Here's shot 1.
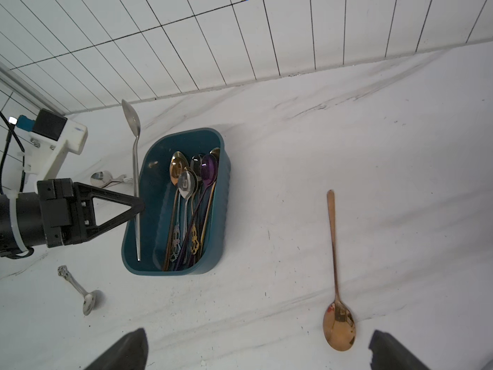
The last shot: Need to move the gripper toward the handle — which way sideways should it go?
Right

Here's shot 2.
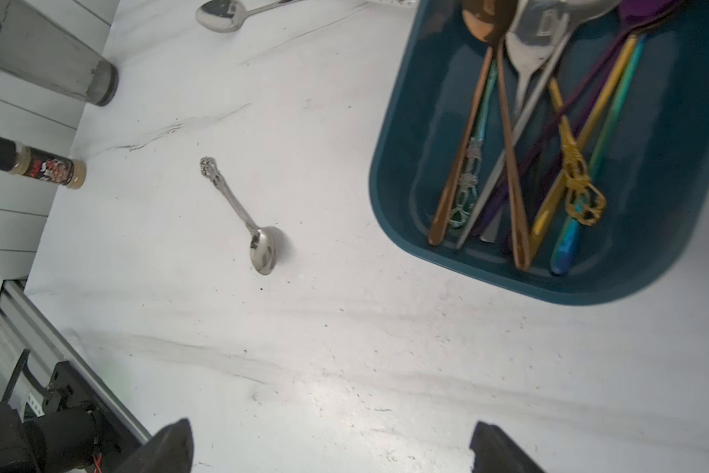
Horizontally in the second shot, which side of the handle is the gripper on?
Right

